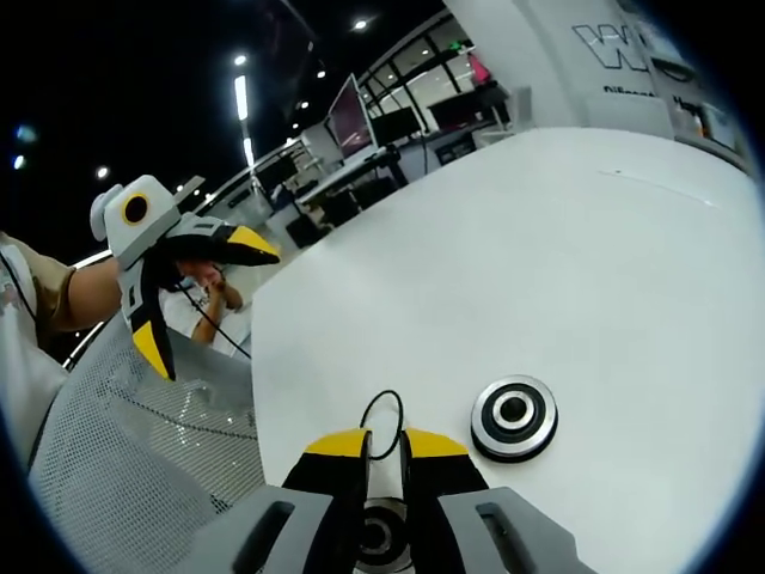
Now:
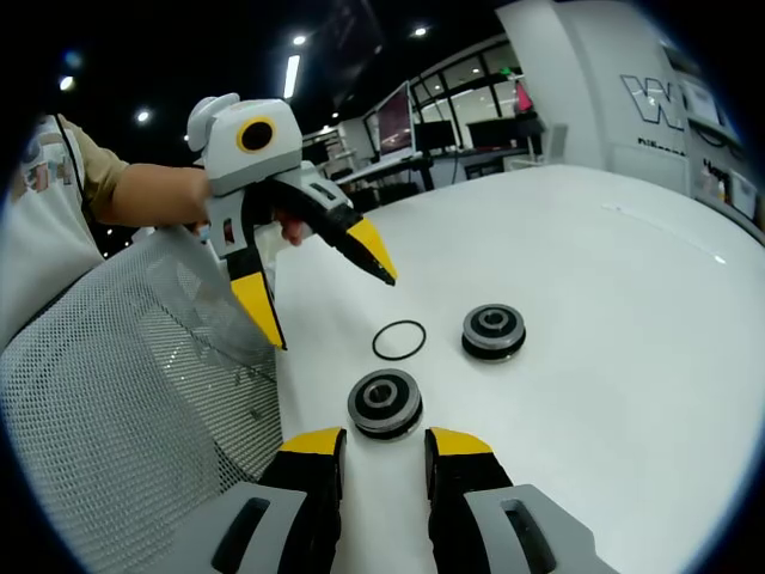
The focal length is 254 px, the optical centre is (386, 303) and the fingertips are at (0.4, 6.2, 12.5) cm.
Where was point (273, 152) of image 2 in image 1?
[153, 217]
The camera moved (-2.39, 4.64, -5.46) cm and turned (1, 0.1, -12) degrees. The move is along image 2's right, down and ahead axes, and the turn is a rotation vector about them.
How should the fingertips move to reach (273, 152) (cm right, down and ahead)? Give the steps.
In image 1: (153, 217)
Lens distortion: too large to triangulate
Depth by eye ≈ 14.4 cm
Right of the camera ≈ -8.0 cm
Down from the camera ≈ -10.7 cm
From the fingertips = (right, down, depth) − fingertips = (-8.0, -10.7, 14.4) − (0.4, 6.2, 12.5) = (-8.4, -16.9, 1.9) cm
Would closing now pinch that exact spot? no
